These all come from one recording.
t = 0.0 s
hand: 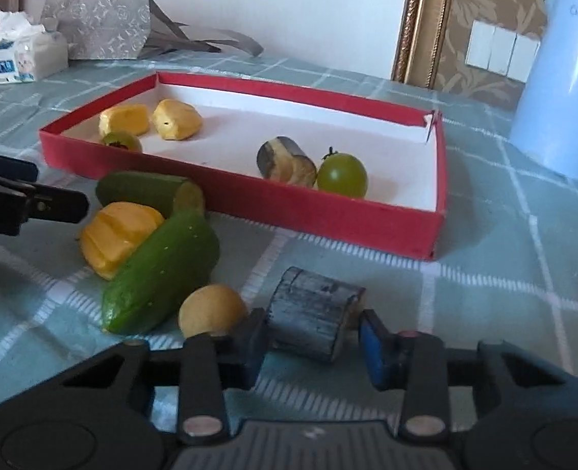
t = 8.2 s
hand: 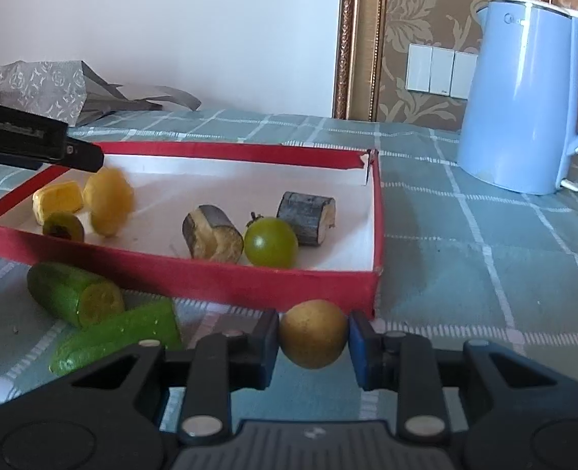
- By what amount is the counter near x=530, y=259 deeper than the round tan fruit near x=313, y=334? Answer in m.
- 0.142 m
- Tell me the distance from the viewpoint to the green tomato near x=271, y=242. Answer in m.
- 0.234 m
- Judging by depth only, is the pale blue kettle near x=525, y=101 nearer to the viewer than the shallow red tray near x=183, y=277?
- nope
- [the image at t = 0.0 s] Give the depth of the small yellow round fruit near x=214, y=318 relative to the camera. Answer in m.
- 0.151 m
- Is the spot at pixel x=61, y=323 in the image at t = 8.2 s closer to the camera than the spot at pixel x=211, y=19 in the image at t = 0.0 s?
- yep
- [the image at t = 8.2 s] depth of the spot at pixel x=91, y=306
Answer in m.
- 0.185 m
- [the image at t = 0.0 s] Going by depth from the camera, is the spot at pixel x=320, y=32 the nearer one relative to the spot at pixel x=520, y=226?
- nope
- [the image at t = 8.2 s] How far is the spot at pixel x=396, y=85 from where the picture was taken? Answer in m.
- 0.660 m
